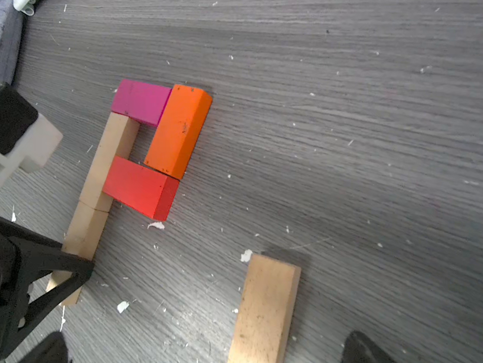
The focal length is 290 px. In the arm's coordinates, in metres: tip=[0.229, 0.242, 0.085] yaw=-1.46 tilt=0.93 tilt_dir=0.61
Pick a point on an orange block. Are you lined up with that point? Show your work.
Orange block: pixel (189, 101)
Spot straight below the gripper: (276, 324)
Gap right in the image ≈ -0.054 m
Gap up in the image ≈ 0.130 m
Image right, in the arm's axes = (cos(yaw), sin(yaw)) = (cos(-1.46), sin(-1.46)) = (0.111, -0.994)
Image up, in the arm's axes = (-sin(yaw), cos(yaw)) = (0.994, 0.111)
Move = gap right × image right + gap up × image up = -0.054 × (0.111, -0.994) + 0.130 × (0.994, 0.111) = (0.123, 0.068) m
New position = tip + move = (0.229, 0.242) + (0.123, 0.068) = (0.352, 0.310) m
Length of the move = √(0.123² + 0.068²) = 0.141 m
Lined up (within 0.02 m)? 0.141 ≥ 0.02, so no
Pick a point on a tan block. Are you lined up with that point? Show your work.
Tan block: pixel (267, 303)
Spot straight below the gripper: (276, 324)
Gap right in the image ≈ -0.004 m
Gap up in the image ≈ 0.009 m
Image right, in the arm's axes = (cos(yaw), sin(yaw)) = (cos(-1.46), sin(-1.46)) = (0.111, -0.994)
Image up, in the arm's axes = (-sin(yaw), cos(yaw)) = (0.994, 0.111)
Move = gap right × image right + gap up × image up = -0.004 × (0.111, -0.994) + 0.009 × (0.994, 0.111) = (0.009, 0.005) m
New position = tip + move = (0.229, 0.242) + (0.009, 0.005) = (0.238, 0.247) m
Length of the move = √(0.009² + 0.005²) = 0.010 m
Lined up (within 0.02 m)? 0.010 < 0.02, so yes
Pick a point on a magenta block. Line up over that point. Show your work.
Magenta block: pixel (140, 101)
Spot straight below the gripper: (276, 324)
Gap right in the image ≈ -0.102 m
Gap up in the image ≈ 0.144 m
Image right, in the arm's axes = (cos(yaw), sin(yaw)) = (cos(-1.46), sin(-1.46)) = (0.111, -0.994)
Image up, in the arm's axes = (-sin(yaw), cos(yaw)) = (0.994, 0.111)
Move = gap right × image right + gap up × image up = -0.102 × (0.111, -0.994) + 0.144 × (0.994, 0.111) = (0.132, 0.117) m
New position = tip + move = (0.229, 0.242) + (0.132, 0.117) = (0.361, 0.359) m
Length of the move = √(0.132² + 0.117²) = 0.176 m
Lined up before the move (within 0.02 m)? 0.176 ≥ 0.02, so no
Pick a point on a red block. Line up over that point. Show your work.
Red block: pixel (137, 185)
Spot straight below the gripper: (276, 324)
Gap right in the image ≈ -0.100 m
Gap up in the image ≈ 0.079 m
Image right, in the arm's axes = (cos(yaw), sin(yaw)) = (cos(-1.46), sin(-1.46)) = (0.111, -0.994)
Image up, in the arm's axes = (-sin(yaw), cos(yaw)) = (0.994, 0.111)
Move = gap right × image right + gap up × image up = -0.100 × (0.111, -0.994) + 0.079 × (0.994, 0.111) = (0.067, 0.108) m
New position = tip + move = (0.229, 0.242) + (0.067, 0.108) = (0.296, 0.350) m
Length of the move = √(0.067² + 0.108²) = 0.127 m
Lined up before the move (within 0.02 m)? 0.127 ≥ 0.02, so no
